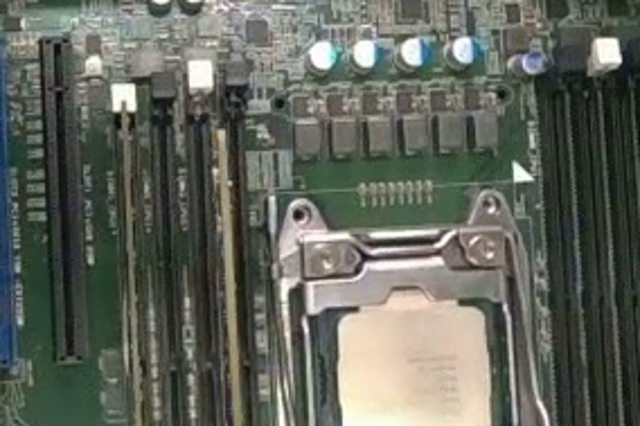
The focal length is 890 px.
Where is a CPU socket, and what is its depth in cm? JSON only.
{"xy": [411, 404], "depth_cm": 25.0}
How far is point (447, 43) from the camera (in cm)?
25.9
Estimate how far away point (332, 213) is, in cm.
25.8
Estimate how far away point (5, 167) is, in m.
0.25
